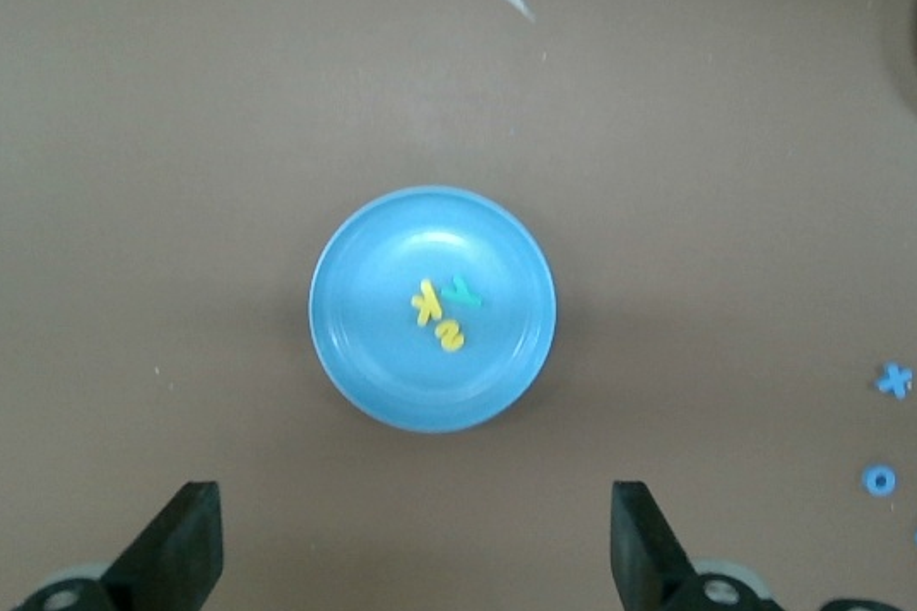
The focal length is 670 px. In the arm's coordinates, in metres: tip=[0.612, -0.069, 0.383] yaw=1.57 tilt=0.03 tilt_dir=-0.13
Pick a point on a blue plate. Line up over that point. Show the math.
Blue plate: pixel (370, 360)
Spot straight below the gripper: (450, 268)
Offset right in the picture ≈ -0.067 m
Offset up in the picture ≈ -0.075 m
Picture right, in the arm's axes = (cos(yaw), sin(yaw)) = (cos(1.57), sin(1.57)) = (0.001, 1.000)
Picture up, in the arm's axes = (-sin(yaw), cos(yaw)) = (-1.000, 0.001)
Move = offset right × picture right + offset up × picture up = -0.067 × (0.001, 1.000) + (-0.075) × (-1.000, 0.001) = (0.075, -0.067) m
Goal = tip + move = (0.612, -0.069) + (0.075, -0.067) = (0.687, -0.136) m
Distance to move = √(0.075² + (-0.067)²) = 0.101 m
Lined up already (within 0.02 m)? 0.101 ≥ 0.02, so no
